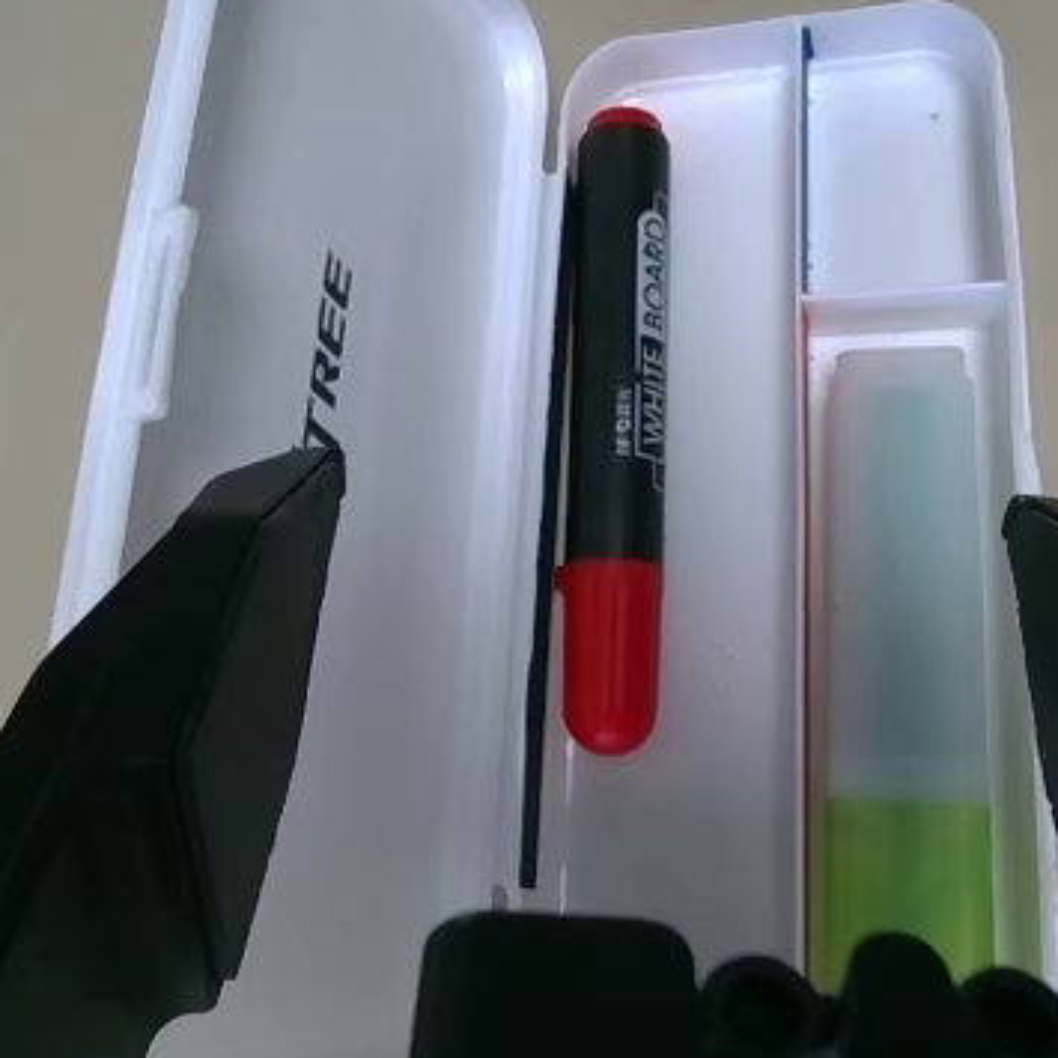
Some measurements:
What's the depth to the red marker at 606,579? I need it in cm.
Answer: About 20.6 centimeters
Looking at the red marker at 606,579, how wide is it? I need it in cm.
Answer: About 1.7 centimeters
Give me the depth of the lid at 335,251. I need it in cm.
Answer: About 18.7 centimeters
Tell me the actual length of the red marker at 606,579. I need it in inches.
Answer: About 4.9 inches
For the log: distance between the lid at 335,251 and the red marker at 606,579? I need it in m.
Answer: About 0.072 meters
